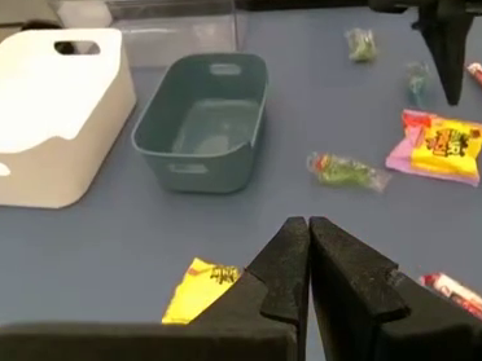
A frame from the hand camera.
- the packet at (447, 142) forward offset from the fingertips along the tool axis: 26.1 cm
- lateral gap from the jaws to the packet at (447, 142): right 14.7 cm
